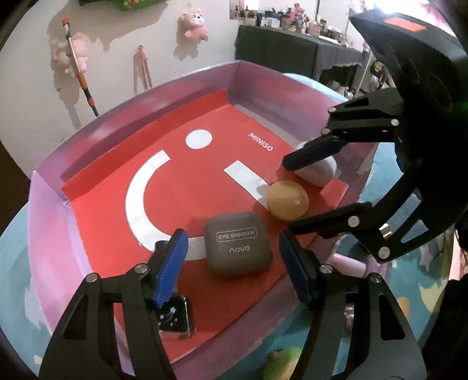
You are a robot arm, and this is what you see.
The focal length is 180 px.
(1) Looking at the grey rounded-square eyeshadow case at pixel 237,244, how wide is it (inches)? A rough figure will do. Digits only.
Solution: 2
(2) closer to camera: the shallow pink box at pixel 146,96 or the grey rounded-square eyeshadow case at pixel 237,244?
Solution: grey rounded-square eyeshadow case
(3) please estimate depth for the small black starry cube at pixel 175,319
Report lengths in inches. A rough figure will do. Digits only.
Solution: 3
